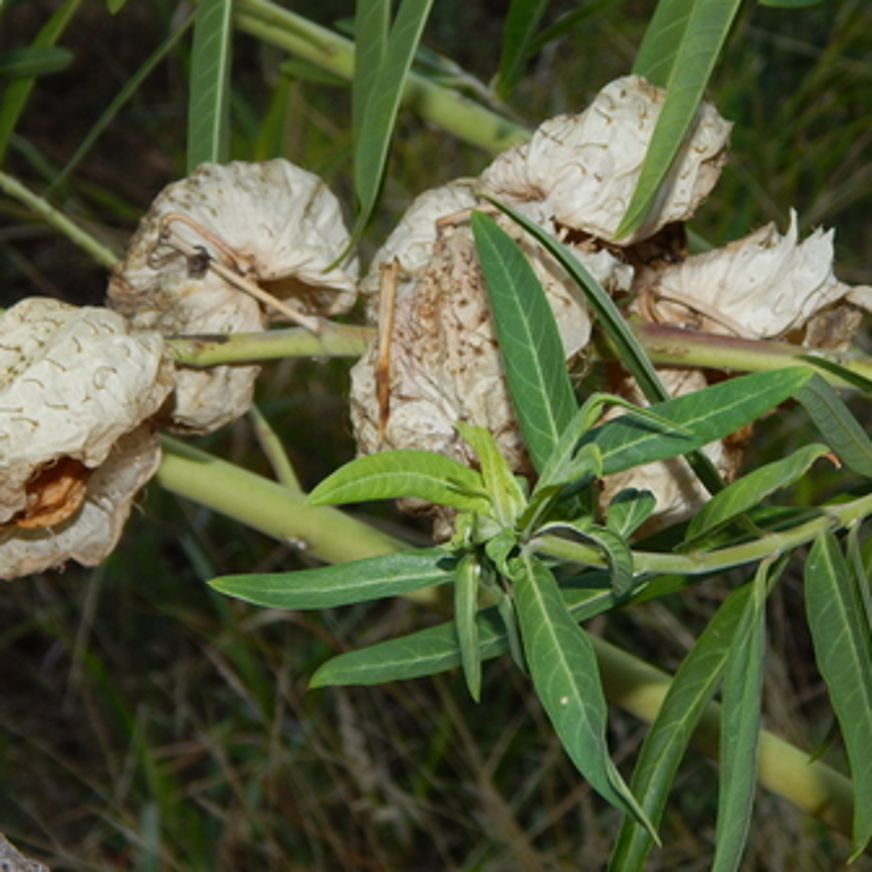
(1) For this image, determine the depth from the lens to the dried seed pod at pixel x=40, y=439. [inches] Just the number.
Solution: 13.1
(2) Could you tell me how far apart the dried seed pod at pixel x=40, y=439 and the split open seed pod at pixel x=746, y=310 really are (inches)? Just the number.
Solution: 4.7
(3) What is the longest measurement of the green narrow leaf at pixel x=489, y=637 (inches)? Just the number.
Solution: 2.5
